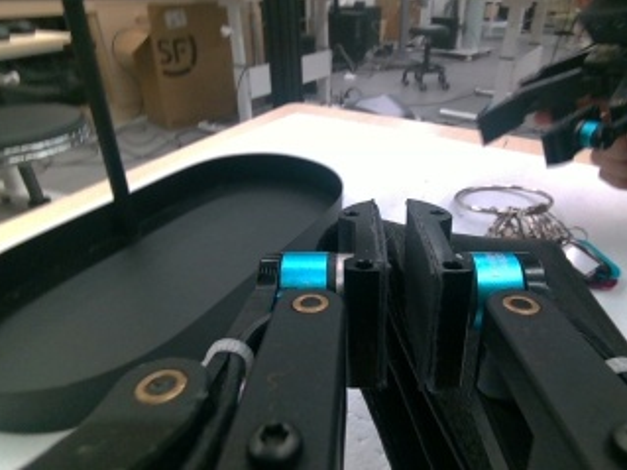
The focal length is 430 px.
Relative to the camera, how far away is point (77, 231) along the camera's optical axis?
327mm

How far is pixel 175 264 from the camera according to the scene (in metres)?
0.325

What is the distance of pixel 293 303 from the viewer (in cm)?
7.1

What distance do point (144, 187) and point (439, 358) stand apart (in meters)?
0.334

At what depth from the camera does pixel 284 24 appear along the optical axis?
4.232 feet

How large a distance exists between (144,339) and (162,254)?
0.295ft

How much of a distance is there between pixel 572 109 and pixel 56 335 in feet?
1.237

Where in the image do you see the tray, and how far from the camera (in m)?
(136, 284), 0.307 m

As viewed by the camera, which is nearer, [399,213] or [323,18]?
[399,213]

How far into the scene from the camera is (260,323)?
73 millimetres

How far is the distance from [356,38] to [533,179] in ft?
12.849

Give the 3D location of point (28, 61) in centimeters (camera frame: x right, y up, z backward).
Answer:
(-146.3, 89.4, -233.7)

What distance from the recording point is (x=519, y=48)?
2.483 m

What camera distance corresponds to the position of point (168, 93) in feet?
7.956

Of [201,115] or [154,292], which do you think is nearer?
[154,292]

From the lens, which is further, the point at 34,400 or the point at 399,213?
the point at 399,213

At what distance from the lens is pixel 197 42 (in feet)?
7.957

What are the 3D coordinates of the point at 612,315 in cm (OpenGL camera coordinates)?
(19.3, -5.2, -25.8)
